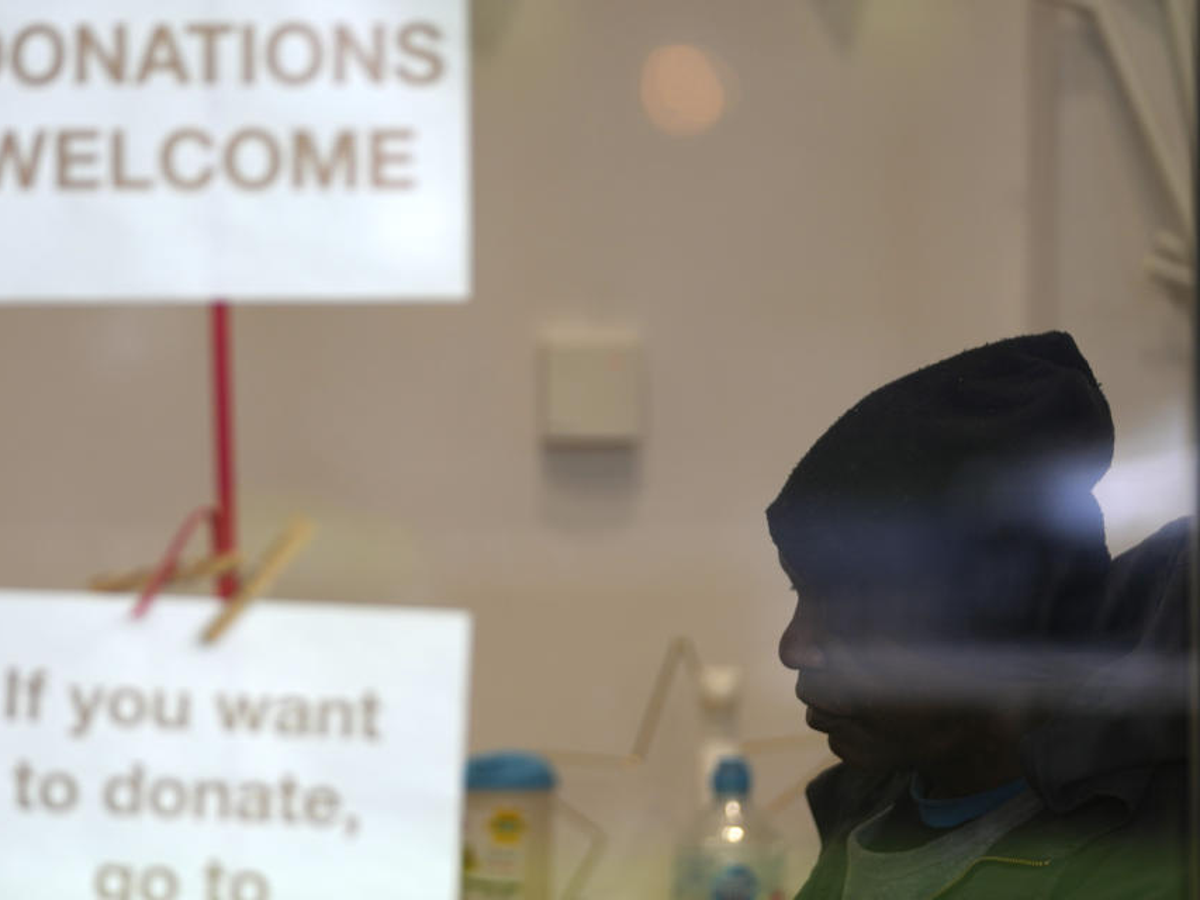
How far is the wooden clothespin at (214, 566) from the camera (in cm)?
227.0
